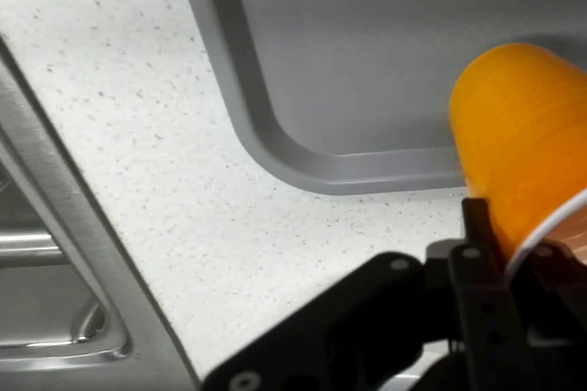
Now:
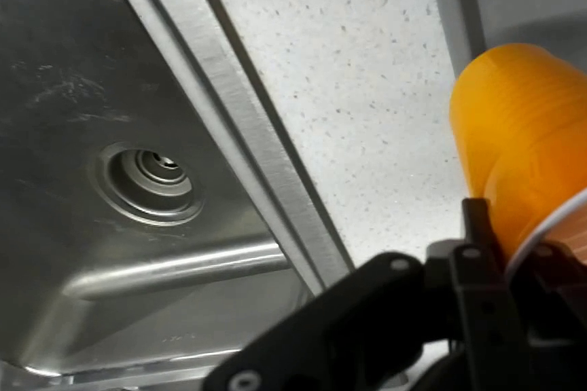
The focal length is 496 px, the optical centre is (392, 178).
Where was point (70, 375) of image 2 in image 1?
out of view
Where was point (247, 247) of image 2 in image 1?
[56, 234]
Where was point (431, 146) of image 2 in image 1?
[211, 148]
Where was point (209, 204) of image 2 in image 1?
[15, 183]
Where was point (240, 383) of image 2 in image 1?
on the gripper
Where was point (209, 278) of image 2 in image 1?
[8, 263]
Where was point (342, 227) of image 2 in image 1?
[120, 222]
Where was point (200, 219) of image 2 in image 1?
[3, 196]
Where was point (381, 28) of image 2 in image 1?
[142, 11]
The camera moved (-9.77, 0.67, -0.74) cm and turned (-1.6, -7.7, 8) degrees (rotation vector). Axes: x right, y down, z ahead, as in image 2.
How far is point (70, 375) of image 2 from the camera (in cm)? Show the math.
Same point in image 1: out of view, so can't triangulate
Estimated depth ~ 53.8 cm
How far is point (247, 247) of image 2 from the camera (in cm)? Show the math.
Same point in image 1: (56, 234)
Lens distortion: small
Corrected for the turn = (56, 234) rotated by (1.6, 7.7, -8) degrees = (155, 255)
Shift in x = 155 - 247 = -92 px
Pixels from centre = 155 - 392 = -237 px
Depth = (focal length * move right - pixels from centre * move ahead) / shift = (496 * (-9.77) - (-237) * (-0.74)) / (-92) = (-4845.92 - 175.38) / (-92) = -5021.3 / (-92) = 54.6 cm
